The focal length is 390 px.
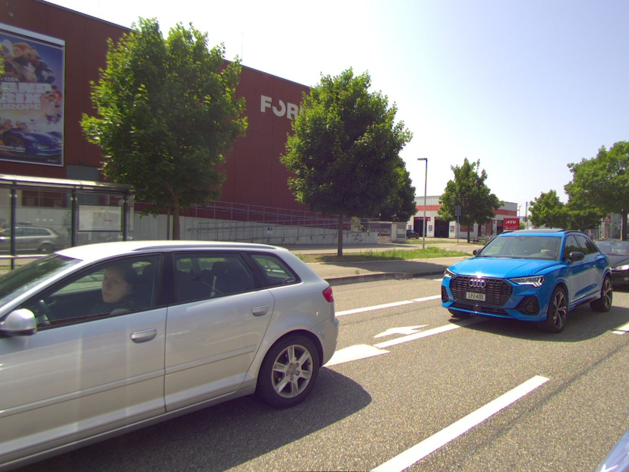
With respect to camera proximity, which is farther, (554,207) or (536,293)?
(554,207)

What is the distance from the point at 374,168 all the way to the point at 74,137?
16.3 meters

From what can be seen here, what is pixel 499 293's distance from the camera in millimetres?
5870

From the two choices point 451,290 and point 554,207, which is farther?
point 554,207

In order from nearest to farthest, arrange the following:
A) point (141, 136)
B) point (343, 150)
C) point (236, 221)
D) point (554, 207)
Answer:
point (141, 136) < point (343, 150) < point (236, 221) < point (554, 207)

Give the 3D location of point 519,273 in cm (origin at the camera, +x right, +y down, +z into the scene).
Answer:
(311, 54, 581)

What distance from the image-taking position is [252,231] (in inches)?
1040

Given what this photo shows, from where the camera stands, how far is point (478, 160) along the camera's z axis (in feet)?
127

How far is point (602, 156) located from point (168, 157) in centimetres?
4055

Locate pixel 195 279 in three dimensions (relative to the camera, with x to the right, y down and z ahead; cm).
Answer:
(-111, 39, 374)

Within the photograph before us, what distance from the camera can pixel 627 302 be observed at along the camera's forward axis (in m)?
8.41

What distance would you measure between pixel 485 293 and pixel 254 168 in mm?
24012

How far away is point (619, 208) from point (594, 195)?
349cm

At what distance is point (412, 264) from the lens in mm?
16569

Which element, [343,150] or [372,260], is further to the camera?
[343,150]

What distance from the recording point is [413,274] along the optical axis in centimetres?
1390

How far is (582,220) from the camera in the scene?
63352mm

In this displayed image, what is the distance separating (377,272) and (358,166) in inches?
197

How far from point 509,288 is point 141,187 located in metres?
11.7

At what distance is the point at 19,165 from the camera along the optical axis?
2015 centimetres

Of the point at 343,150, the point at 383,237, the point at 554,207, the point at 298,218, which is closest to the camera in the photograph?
the point at 343,150

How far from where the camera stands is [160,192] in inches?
547

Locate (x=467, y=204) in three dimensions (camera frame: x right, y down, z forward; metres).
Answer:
(15.72, -3.10, 39.44)
